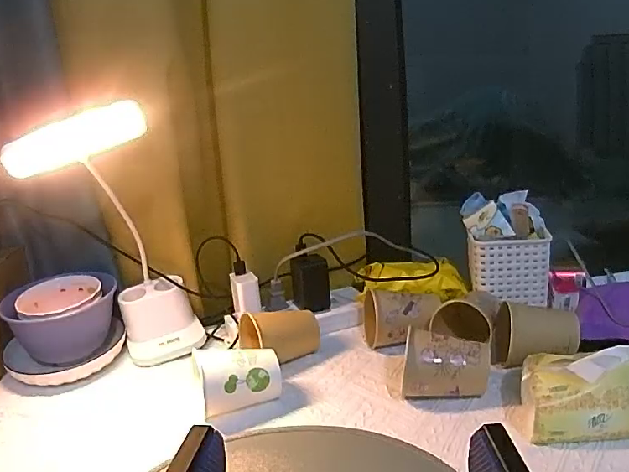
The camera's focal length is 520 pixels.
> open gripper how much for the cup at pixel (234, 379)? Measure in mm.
I'd say 81 mm.
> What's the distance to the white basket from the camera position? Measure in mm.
The white basket sits about 604 mm away.
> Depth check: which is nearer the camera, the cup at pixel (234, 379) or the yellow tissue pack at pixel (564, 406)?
The yellow tissue pack sits closer.
